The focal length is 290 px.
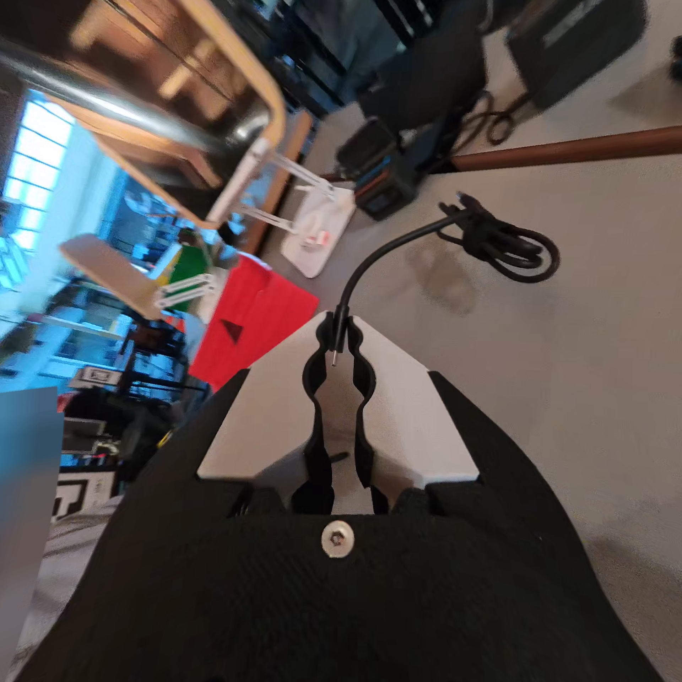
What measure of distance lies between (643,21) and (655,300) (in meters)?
0.214

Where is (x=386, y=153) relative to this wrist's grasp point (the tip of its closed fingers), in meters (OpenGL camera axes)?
(0.057, 0.220, -0.203)

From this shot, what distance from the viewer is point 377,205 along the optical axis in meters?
0.381

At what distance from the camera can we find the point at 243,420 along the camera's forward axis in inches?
3.06

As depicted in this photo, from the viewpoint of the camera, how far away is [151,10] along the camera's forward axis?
12.26 inches

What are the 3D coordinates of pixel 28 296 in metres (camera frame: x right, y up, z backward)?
(-5.423, 0.780, -4.967)

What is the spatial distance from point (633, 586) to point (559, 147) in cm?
31.1

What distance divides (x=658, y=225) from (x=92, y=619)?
0.992 feet

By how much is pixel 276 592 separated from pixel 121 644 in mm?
21

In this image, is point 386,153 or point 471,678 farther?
point 386,153

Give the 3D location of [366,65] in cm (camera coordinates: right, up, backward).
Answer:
(20.4, 220.9, -229.5)

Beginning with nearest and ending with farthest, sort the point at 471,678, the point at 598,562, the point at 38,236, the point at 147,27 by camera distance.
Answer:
the point at 471,678 < the point at 598,562 < the point at 147,27 < the point at 38,236

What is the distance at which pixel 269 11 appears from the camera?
79.55 inches

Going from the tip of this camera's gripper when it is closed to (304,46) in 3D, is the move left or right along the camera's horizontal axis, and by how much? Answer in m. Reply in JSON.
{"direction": "left", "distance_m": 0.290}

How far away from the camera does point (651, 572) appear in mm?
146

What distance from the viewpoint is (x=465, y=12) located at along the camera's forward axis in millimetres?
299

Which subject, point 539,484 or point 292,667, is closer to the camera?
point 292,667

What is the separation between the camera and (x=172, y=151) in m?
0.454

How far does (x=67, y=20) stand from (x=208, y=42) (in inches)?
7.61

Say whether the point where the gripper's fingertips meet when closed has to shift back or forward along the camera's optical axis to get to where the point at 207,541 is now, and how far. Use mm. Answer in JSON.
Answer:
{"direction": "back", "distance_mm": 103}

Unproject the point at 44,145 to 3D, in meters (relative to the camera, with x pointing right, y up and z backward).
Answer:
(-4.522, 2.987, -4.371)

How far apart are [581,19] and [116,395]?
3.237 m

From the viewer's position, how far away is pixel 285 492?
0.072 meters

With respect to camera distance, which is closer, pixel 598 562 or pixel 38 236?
pixel 598 562

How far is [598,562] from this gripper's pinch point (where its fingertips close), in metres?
0.200

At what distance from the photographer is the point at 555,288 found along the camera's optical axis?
218 millimetres

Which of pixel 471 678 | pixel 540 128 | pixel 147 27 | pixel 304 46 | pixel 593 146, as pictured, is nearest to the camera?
pixel 471 678
